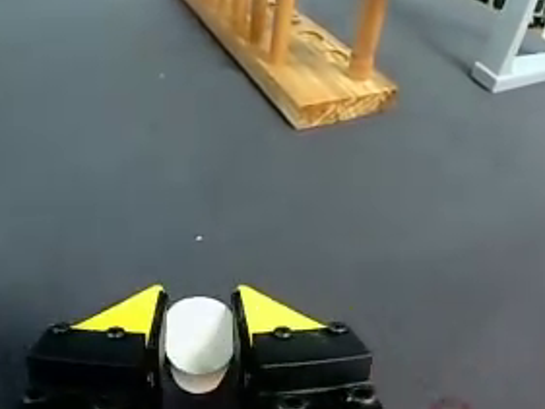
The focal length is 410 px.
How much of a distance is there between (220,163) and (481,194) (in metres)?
0.129

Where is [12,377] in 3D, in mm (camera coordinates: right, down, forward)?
(-77, 58, 102)

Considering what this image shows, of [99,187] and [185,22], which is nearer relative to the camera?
[99,187]

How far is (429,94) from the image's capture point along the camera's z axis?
248 mm

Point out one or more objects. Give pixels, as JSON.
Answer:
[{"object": "small white stopper", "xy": [200, 346]}]

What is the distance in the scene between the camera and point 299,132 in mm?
205

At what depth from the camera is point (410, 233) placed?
0.538 ft

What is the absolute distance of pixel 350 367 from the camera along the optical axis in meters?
0.080

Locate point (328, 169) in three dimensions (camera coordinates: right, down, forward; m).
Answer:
(0.026, -0.016, 0.187)

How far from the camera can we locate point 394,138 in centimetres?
20.9

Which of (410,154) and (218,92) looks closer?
(410,154)

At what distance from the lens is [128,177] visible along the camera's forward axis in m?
0.169

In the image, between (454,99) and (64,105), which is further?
(454,99)

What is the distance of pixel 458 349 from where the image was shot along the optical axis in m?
0.128

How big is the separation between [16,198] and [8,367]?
0.257ft

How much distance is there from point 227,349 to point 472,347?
91 mm

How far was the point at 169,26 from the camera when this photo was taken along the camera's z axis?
0.940 feet

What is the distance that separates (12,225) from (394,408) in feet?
0.507
